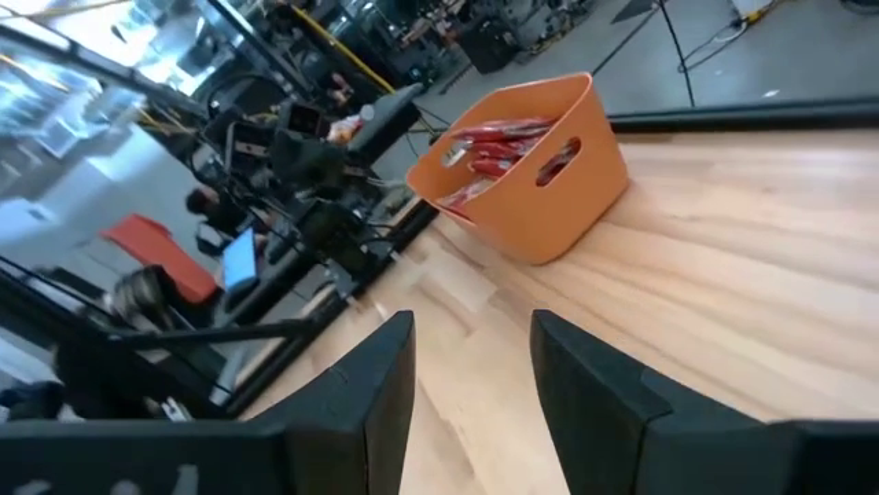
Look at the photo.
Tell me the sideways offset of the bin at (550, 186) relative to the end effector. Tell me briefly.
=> Looks like 9.7 centimeters right.
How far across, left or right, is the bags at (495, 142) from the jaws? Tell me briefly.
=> Should be 5.6 centimeters right.
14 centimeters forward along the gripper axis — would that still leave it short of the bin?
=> Yes
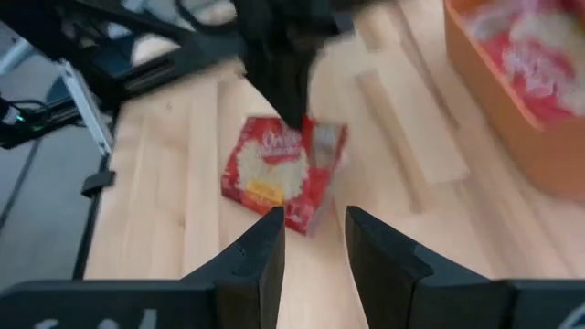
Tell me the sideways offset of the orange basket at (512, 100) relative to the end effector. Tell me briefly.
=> Looks like 16.1 centimeters right.
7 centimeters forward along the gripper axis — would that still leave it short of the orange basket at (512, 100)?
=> Yes
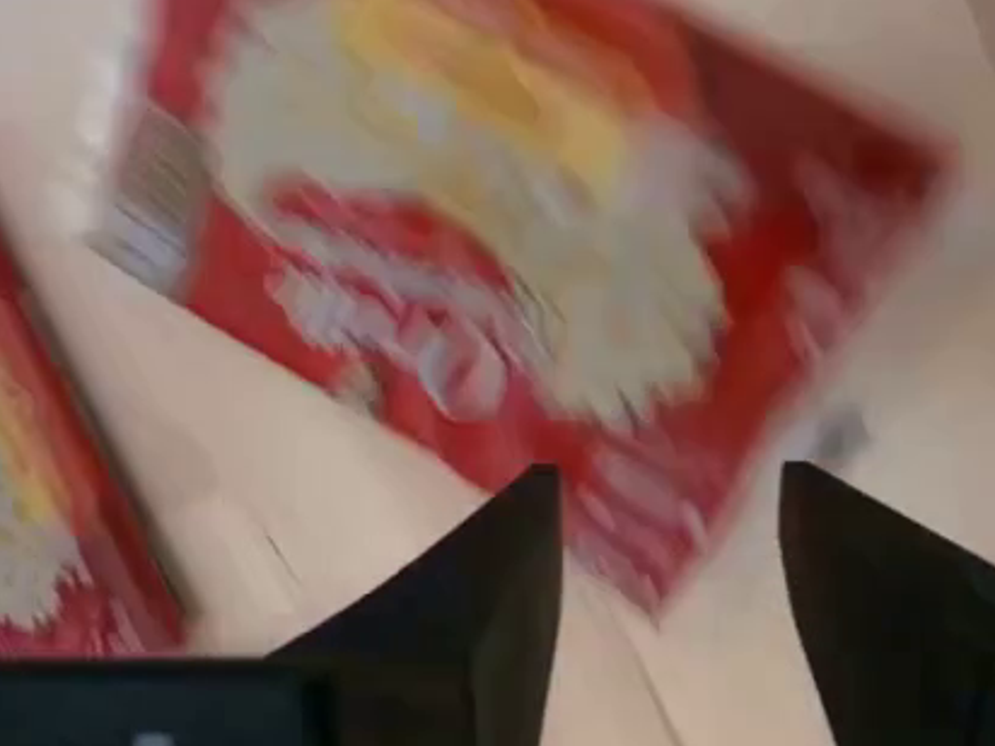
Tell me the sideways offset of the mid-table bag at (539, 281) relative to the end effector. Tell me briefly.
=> Looks like 2.4 centimeters left.
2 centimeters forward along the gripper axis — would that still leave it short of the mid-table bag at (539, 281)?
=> Yes
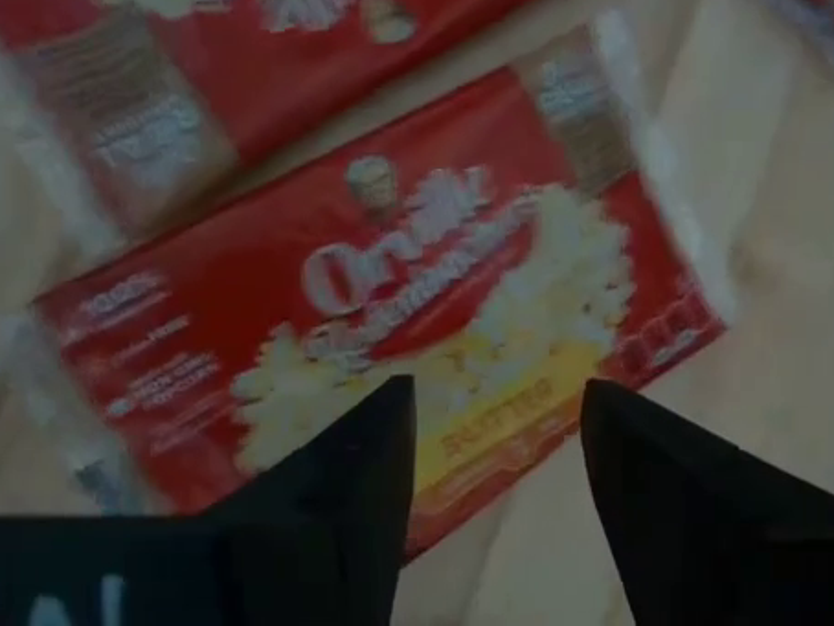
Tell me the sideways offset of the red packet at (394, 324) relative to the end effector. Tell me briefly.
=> Looks like 2.4 centimeters left.
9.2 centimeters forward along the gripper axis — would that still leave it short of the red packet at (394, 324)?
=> No
